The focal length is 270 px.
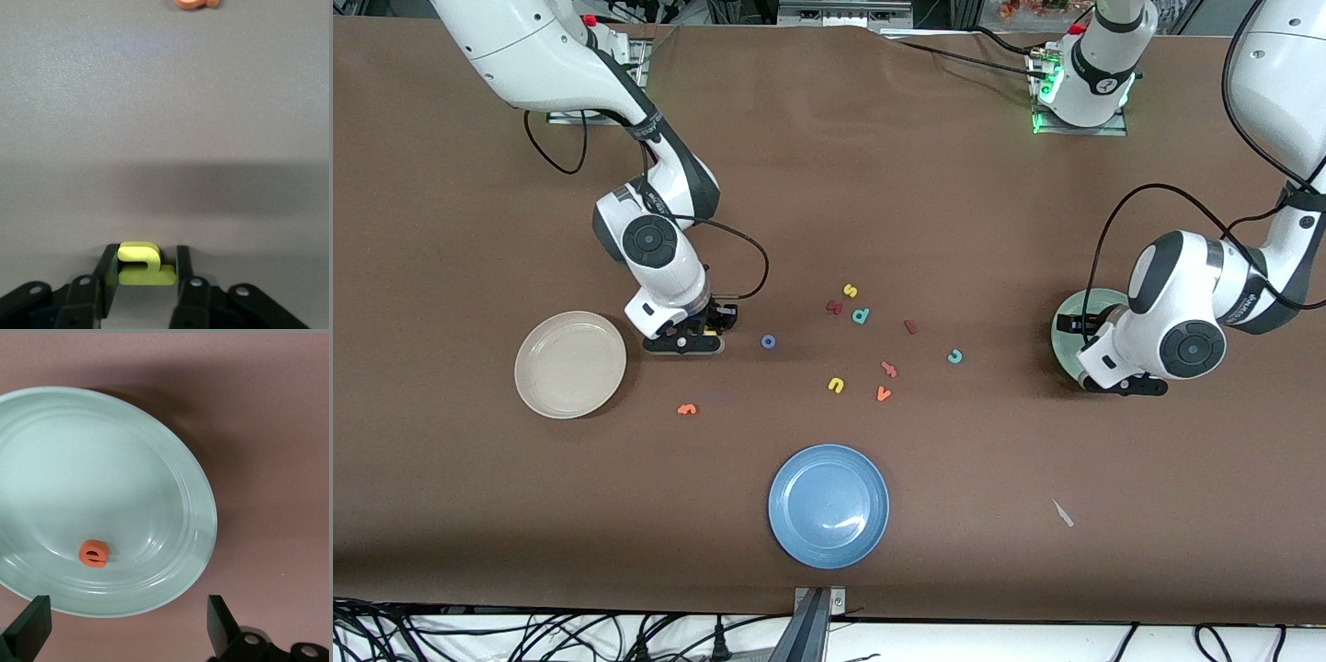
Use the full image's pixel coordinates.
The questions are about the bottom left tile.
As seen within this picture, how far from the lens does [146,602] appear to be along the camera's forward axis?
23.1 cm

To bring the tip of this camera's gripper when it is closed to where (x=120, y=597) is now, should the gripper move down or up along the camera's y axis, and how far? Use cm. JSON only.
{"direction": "down", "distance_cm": 2.7}

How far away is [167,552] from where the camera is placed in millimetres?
220

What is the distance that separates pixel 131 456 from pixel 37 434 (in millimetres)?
66

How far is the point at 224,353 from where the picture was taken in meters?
0.156

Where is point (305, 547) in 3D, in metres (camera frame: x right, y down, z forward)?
(0.117, 0.041, 0.227)

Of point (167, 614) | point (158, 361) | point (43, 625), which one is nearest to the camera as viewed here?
point (43, 625)

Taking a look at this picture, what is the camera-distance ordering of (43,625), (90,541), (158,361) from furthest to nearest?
(90,541), (158,361), (43,625)

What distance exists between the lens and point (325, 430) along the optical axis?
0.178 m

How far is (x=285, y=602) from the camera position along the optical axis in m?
0.261

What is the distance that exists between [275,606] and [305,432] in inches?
6.77

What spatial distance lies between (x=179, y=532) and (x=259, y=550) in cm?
7.4

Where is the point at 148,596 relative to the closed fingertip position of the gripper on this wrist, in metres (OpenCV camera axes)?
(0.007, 0.023, 0.069)

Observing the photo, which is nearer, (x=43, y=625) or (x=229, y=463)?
(x=43, y=625)

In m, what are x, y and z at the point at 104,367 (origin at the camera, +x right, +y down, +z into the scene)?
(-0.037, -0.079, 0.160)

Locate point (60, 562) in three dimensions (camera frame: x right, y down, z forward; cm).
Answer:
(-9.4, 5.9, 23.4)

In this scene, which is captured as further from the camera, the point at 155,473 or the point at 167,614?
the point at 167,614

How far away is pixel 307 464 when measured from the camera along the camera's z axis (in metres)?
0.190

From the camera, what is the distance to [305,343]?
154 millimetres

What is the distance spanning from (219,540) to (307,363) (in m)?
0.136

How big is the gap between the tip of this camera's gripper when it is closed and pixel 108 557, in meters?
0.074

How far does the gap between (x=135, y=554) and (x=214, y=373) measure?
0.493 feet

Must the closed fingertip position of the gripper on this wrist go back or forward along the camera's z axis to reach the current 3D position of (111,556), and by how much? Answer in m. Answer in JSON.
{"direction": "forward", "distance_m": 0.067}

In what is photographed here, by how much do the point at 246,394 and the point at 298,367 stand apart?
0.031 metres

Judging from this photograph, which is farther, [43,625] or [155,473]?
[155,473]

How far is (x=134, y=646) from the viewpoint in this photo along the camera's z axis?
12.06 inches

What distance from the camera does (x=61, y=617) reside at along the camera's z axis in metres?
0.284
